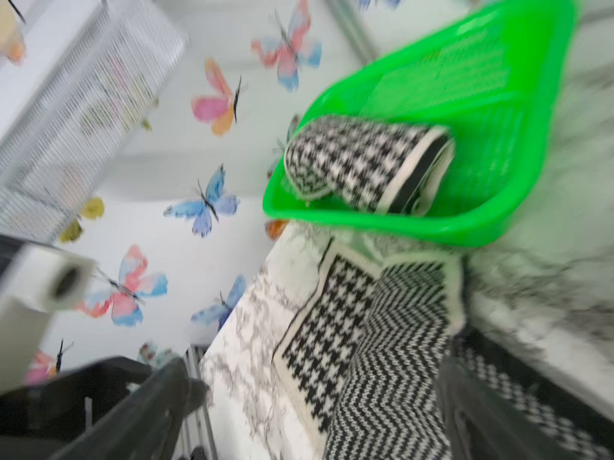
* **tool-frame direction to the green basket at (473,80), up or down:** up
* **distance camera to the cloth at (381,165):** 11.7 in
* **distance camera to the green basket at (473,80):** 13.1 in
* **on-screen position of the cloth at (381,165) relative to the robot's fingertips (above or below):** above
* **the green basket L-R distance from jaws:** 8.5 in right
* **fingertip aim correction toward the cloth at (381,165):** 3.4 in right and 0.6 in up
